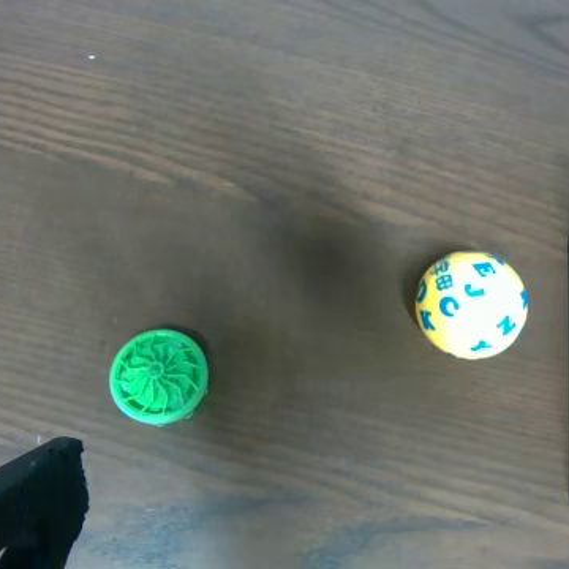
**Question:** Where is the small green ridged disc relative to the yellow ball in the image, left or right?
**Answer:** left

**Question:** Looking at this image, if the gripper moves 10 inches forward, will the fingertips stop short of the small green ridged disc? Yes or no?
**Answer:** no

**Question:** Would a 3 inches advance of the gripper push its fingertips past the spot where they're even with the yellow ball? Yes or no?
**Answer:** no

